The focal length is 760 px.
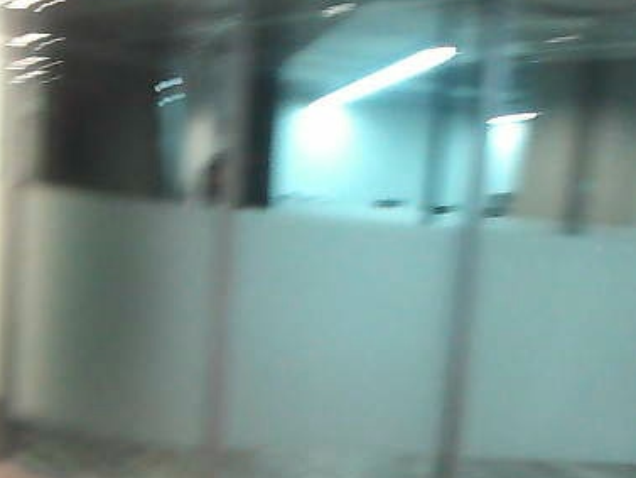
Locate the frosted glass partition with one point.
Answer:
(331, 331)

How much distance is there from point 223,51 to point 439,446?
167.4cm

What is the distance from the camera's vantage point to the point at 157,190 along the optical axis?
2.855 meters

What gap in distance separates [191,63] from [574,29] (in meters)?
1.420

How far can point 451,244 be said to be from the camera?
280.3cm

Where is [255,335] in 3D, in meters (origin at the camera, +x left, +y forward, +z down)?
(0.225, 2.739, 0.347)

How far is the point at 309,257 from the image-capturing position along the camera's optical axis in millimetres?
2733

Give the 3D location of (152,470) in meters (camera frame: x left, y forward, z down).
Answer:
(0.612, 2.778, 0.856)

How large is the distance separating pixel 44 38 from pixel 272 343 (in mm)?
1370

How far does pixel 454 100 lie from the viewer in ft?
9.604

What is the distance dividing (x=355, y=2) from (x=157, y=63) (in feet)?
2.440

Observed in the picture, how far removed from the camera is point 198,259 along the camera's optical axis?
106.22 inches

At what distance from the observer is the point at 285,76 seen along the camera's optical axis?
113.25 inches

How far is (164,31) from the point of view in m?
2.794

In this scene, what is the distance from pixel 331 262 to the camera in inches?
108.13
